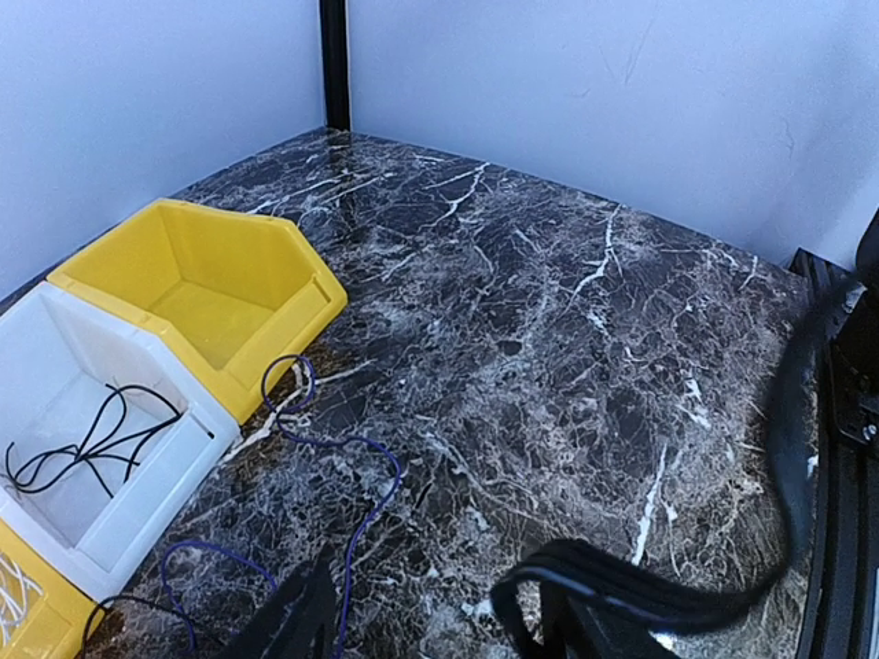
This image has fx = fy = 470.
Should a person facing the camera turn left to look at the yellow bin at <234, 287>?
no

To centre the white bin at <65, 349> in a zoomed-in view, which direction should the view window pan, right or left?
left

